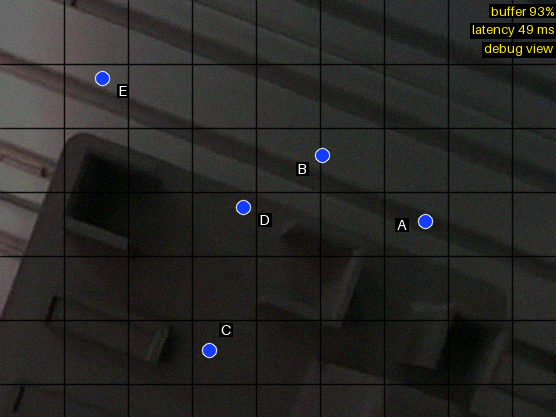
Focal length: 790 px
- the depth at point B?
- 382 mm
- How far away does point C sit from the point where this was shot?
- 356 mm
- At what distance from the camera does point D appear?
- 366 mm
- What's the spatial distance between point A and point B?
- 57 mm
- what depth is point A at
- 385 mm
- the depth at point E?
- 374 mm
